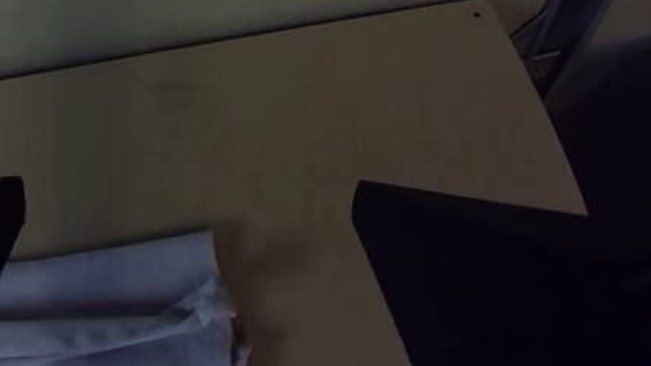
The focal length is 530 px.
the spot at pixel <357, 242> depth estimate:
15.1 in
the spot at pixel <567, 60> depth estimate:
25.8 in
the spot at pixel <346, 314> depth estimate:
14.3 in
